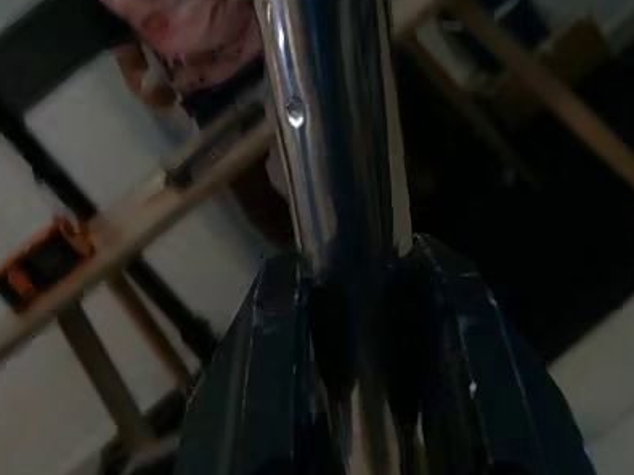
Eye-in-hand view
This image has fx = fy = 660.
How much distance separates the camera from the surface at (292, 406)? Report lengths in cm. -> 7 cm
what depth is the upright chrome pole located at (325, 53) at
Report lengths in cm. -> 8 cm
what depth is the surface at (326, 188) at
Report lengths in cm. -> 9 cm
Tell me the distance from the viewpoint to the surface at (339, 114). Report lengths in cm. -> 8 cm
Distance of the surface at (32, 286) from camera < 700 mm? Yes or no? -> no
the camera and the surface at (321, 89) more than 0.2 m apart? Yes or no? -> no
